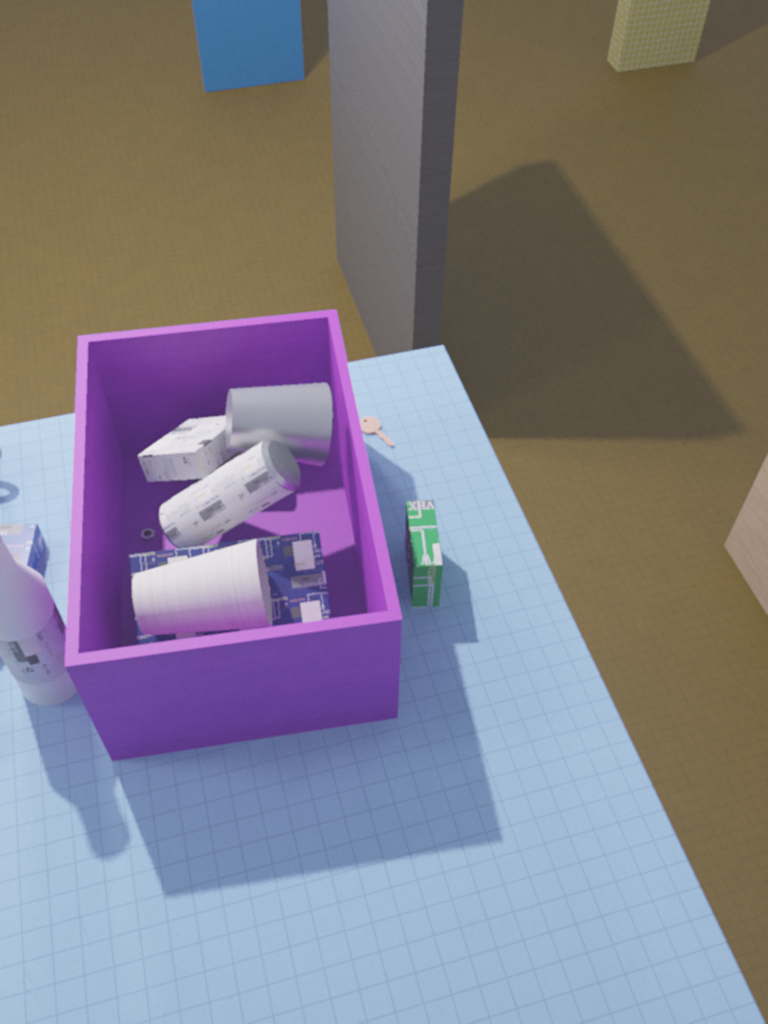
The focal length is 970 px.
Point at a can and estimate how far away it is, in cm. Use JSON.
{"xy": [230, 495], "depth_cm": 86.5}
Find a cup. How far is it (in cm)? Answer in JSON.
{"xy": [281, 419], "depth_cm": 88.4}
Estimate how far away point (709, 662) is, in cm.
195.4
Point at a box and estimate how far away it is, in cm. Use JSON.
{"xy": [423, 553], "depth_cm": 92.3}
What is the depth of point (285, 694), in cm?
82.4
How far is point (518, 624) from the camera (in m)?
0.959
